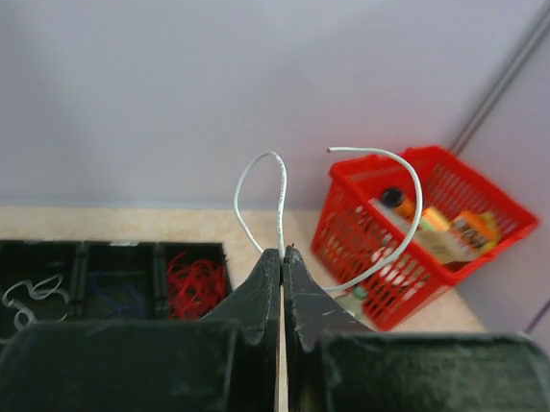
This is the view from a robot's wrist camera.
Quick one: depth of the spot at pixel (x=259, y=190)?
roughly 93.7 cm

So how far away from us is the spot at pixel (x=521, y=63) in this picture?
roughly 87.0 cm

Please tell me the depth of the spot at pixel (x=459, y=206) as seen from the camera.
roughly 98.1 cm

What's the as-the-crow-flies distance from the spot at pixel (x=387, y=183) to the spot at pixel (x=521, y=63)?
roughly 41.8 cm

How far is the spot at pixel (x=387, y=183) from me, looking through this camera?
roughly 93.1 cm

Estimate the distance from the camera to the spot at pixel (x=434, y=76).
roughly 86.3 cm

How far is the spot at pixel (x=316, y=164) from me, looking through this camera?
roughly 93.8 cm

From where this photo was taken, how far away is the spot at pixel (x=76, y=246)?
roughly 61.7 cm

